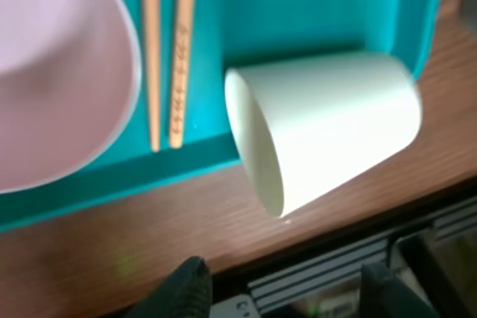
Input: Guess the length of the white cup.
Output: Roughly 10.2 cm
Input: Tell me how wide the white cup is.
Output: Roughly 6.1 cm
